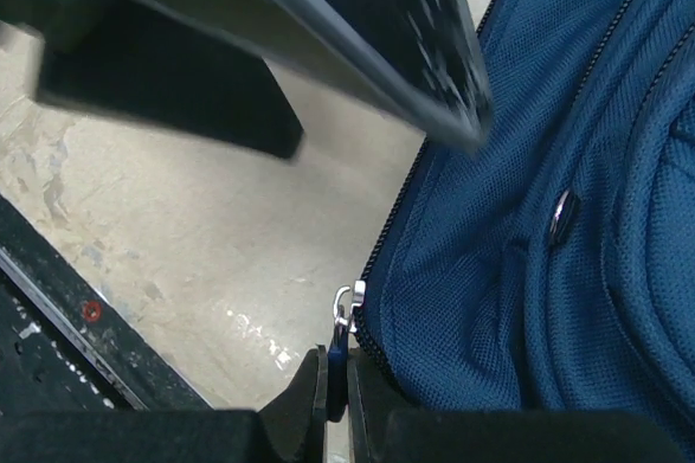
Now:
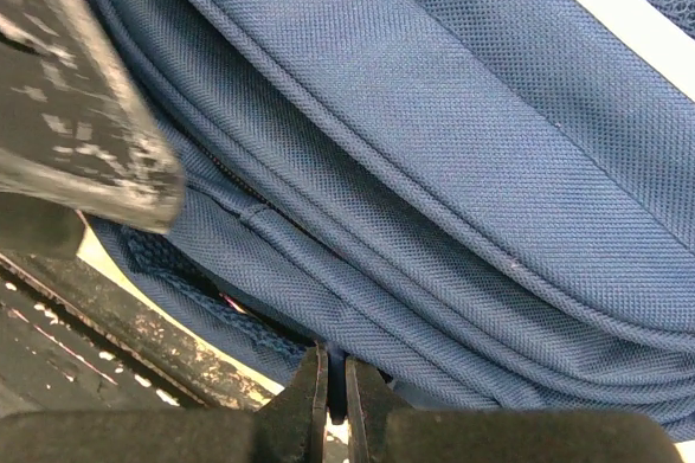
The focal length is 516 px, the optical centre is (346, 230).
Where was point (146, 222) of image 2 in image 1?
moved
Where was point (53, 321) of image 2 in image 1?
hidden
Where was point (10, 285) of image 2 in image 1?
[107, 402]
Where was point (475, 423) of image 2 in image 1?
on the gripper
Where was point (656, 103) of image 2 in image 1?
out of view
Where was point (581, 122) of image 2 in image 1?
out of view
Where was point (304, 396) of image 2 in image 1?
on the gripper
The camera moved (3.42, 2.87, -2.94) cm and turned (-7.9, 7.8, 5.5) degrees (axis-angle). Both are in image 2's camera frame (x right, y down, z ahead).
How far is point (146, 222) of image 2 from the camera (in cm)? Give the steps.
In image 1: it moved, so can't triangulate
Depth by eye ~ 10.1 cm
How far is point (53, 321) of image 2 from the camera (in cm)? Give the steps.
In image 1: hidden, so can't triangulate
Depth by eye ~ 24.0 cm
